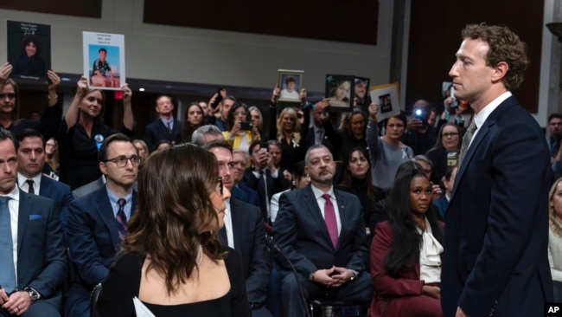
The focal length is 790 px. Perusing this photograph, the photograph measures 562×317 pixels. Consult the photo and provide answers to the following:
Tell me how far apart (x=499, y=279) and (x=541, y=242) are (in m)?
0.22

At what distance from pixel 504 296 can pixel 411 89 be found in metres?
10.8

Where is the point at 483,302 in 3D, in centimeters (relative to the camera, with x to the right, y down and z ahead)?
(66, 47, 259)

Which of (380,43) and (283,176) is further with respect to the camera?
(380,43)

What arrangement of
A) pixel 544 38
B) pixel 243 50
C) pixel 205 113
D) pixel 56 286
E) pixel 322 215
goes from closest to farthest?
pixel 56 286 < pixel 322 215 < pixel 205 113 < pixel 544 38 < pixel 243 50

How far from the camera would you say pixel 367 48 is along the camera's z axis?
13.3 metres

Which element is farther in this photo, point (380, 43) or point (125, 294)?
point (380, 43)

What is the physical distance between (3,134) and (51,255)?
2.35 feet

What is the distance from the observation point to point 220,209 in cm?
229

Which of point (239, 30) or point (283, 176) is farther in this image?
point (239, 30)

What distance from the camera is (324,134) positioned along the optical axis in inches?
328

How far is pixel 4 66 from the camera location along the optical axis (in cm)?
560

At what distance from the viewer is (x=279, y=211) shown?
5.53 metres

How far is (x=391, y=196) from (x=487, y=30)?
8.66 ft

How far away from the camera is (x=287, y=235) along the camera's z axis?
17.8 ft

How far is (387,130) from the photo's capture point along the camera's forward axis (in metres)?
7.58

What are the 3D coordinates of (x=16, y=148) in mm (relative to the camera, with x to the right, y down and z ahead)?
(-1547, -58, 4652)

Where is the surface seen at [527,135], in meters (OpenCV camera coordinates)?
(0.81, -0.08, 2.62)

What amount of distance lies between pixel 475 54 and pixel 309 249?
2948mm

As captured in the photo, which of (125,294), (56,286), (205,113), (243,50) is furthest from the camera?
(243,50)

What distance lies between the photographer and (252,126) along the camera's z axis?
752cm

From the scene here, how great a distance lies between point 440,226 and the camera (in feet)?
17.5

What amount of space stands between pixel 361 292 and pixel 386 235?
519 mm
